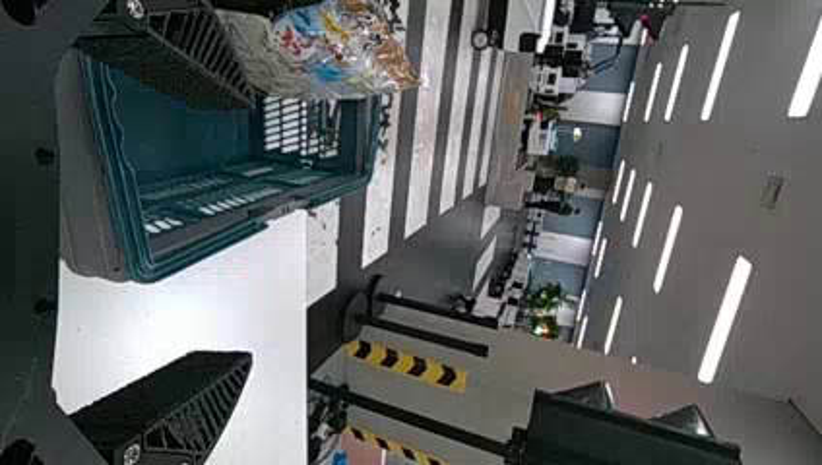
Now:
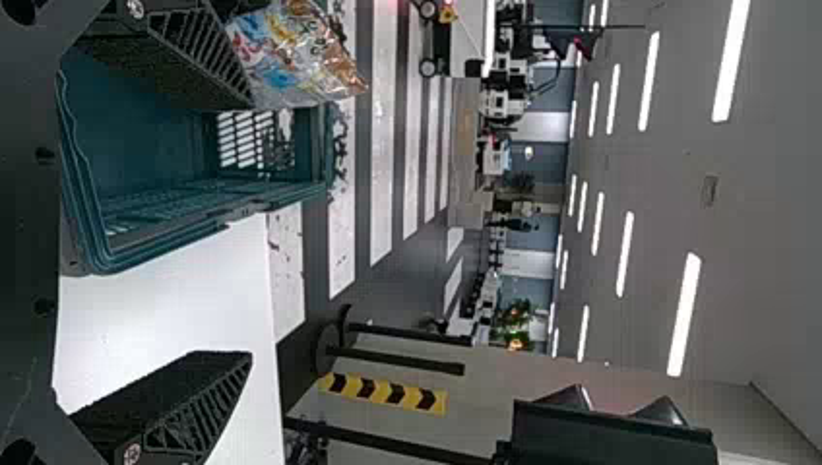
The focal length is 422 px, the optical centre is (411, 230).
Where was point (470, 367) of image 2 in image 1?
[493, 349]
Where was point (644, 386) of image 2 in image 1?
[671, 388]
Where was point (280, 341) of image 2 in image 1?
[311, 305]
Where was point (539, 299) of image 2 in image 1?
[571, 285]
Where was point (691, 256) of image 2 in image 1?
[740, 261]
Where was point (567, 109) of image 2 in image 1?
[623, 90]
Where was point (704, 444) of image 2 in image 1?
[729, 459]
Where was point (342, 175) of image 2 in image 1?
[383, 146]
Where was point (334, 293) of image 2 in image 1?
[366, 263]
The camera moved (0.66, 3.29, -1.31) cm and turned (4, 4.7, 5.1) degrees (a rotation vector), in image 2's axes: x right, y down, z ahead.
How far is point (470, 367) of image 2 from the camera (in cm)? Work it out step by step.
In image 1: (493, 349)
Lens distortion: small
Without the rotation = (493, 349) rotated by (-4, -4.7, -5.1) degrees = (471, 373)
Parallax in y = 373 − 367 = 6 px, too small to triangulate
Estimated depth ≈ 287.8 cm
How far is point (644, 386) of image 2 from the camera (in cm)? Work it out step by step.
In image 1: (671, 388)
Lens distortion: small
Without the rotation = (671, 388) rotated by (-4, -4.7, -5.1) degrees = (645, 392)
Parallax in y = 392 − 386 = 6 px, too small to triangulate
Estimated depth ≈ 267.9 cm
